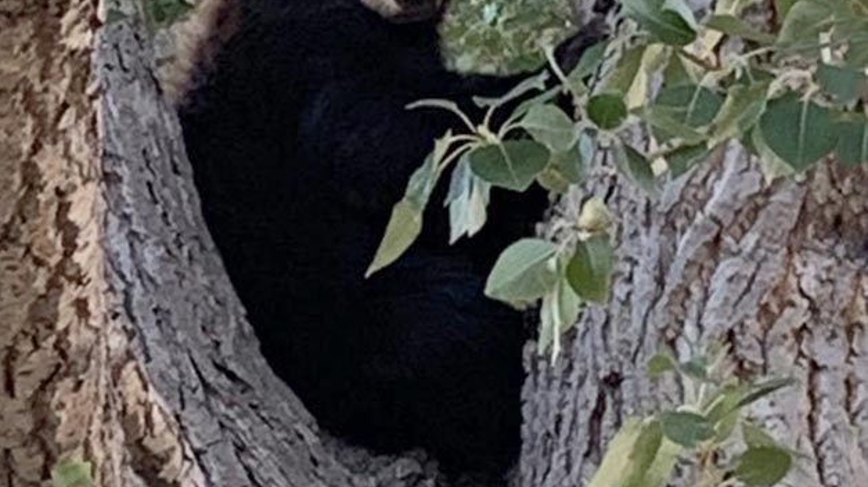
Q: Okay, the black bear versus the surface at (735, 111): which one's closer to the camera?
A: the surface at (735, 111)
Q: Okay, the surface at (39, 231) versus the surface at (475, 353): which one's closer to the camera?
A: the surface at (39, 231)
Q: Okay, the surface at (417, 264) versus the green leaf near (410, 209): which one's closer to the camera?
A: the green leaf near (410, 209)
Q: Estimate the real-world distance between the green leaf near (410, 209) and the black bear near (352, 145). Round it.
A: 143 centimetres
